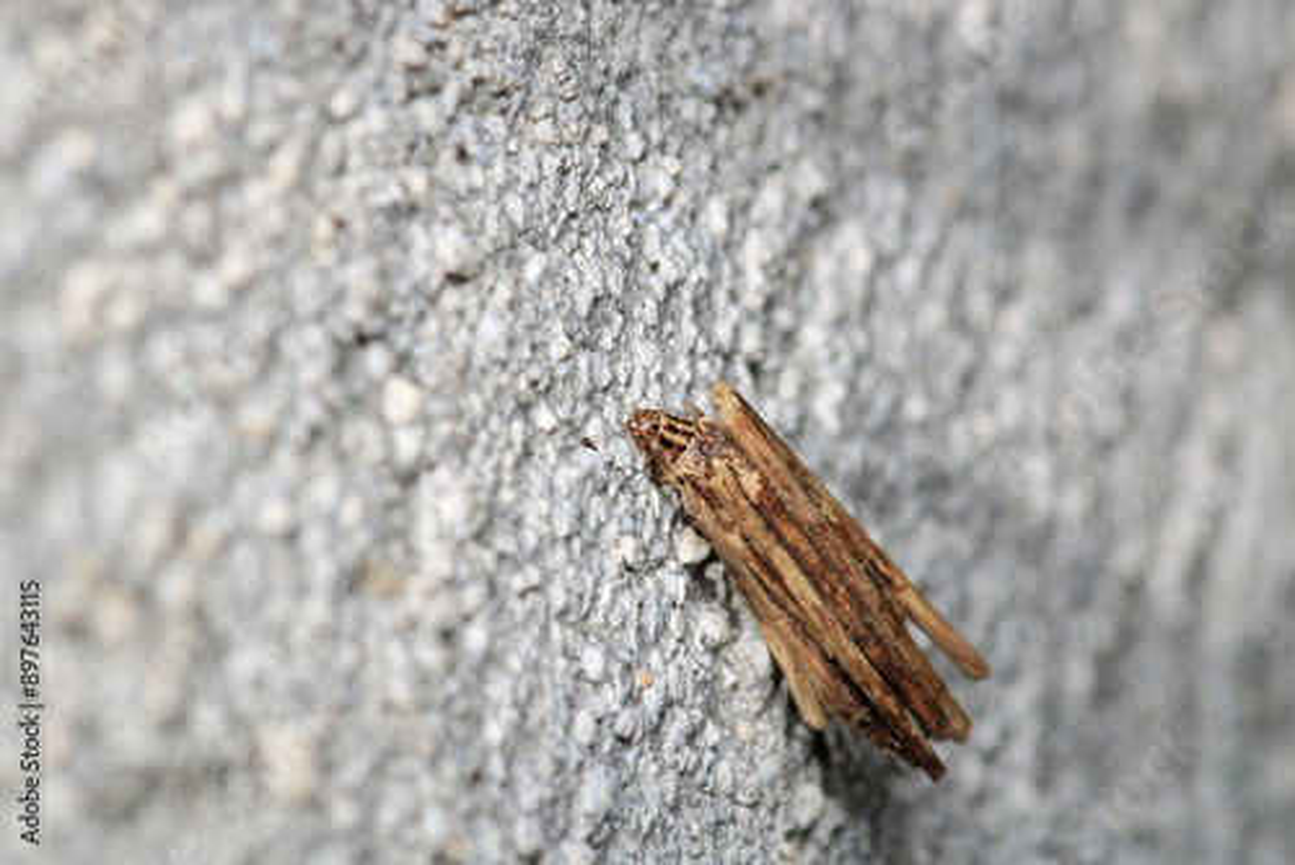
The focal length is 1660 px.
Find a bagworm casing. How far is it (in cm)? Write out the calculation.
Location: (809, 581)
Edges: (653, 410), (944, 773)
Apparent size = √((944 − 653)² + (773 − 410)²) = 465 px
Real size ≈ 2.2 cm
Distance = focal length × real size / apparent size = 1660 × 2.2 / 465 = 7.9 cm
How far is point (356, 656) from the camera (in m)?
0.068
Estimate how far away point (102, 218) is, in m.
0.063
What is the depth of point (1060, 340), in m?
0.104
